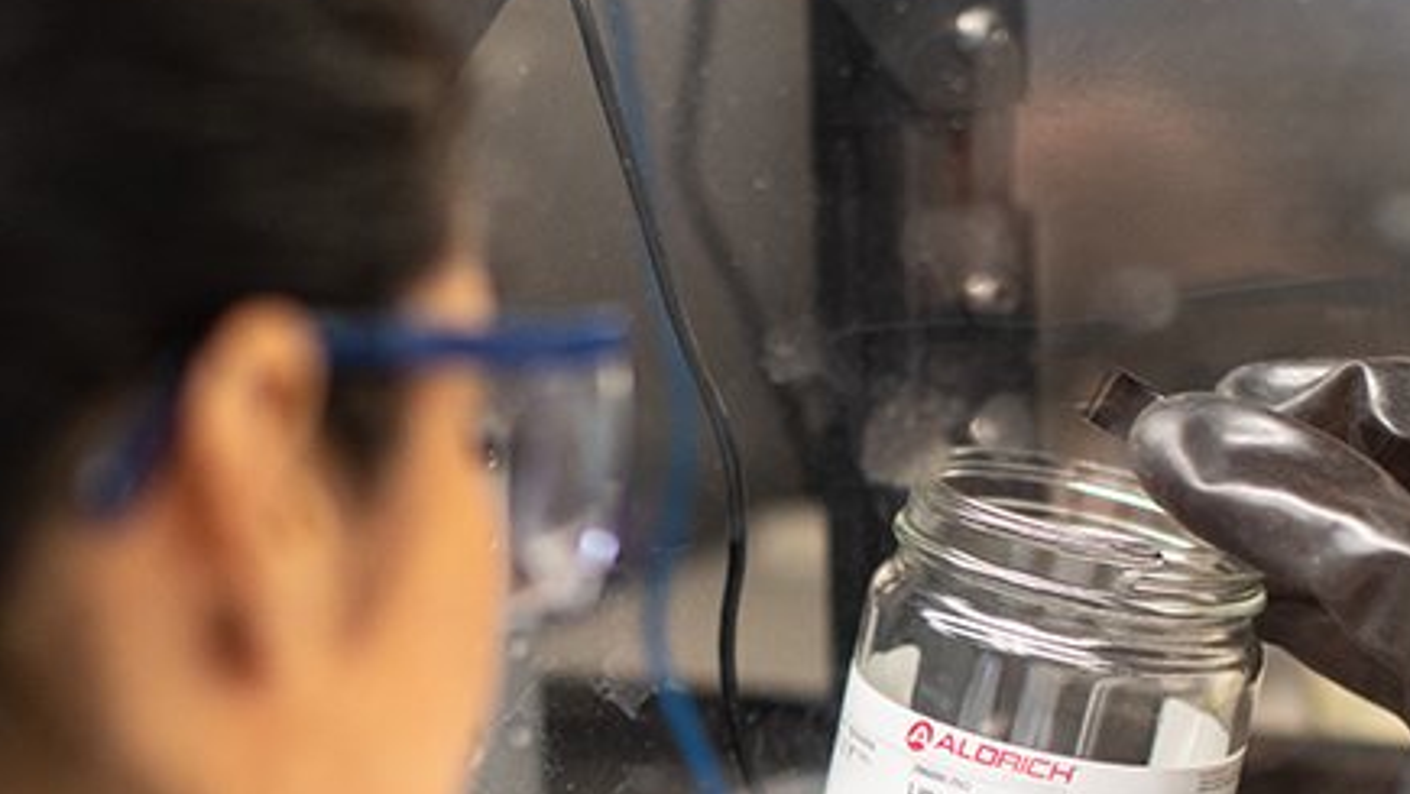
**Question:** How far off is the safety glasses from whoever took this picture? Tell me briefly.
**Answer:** Approximately 57.1 centimeters.

